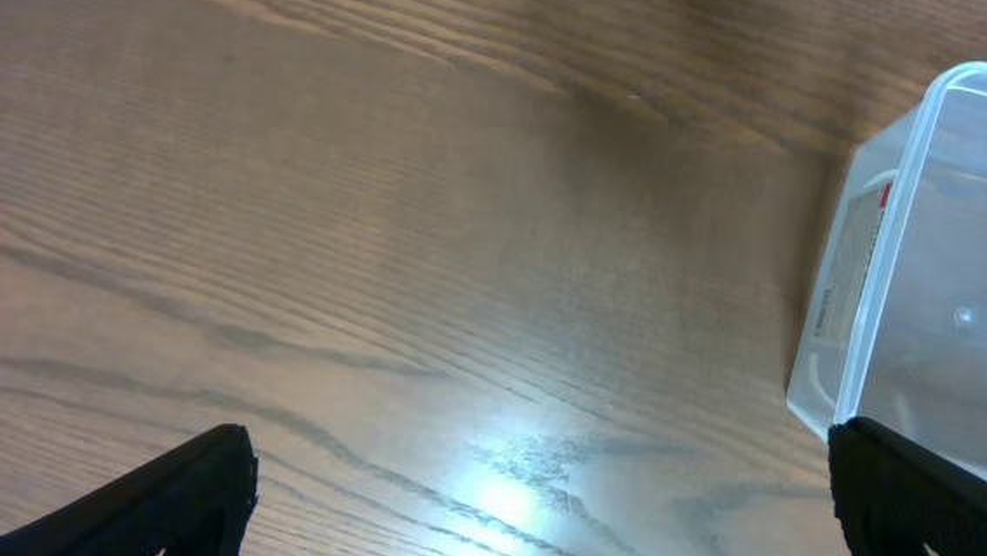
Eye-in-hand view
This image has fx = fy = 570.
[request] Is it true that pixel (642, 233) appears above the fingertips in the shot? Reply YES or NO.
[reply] YES.
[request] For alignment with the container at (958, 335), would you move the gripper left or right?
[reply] right
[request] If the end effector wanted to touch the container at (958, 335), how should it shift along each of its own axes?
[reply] 9.0in right, then 4.5in down, then 7.7in forward.
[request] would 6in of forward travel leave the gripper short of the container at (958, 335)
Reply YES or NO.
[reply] YES.
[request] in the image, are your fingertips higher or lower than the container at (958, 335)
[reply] Lower.
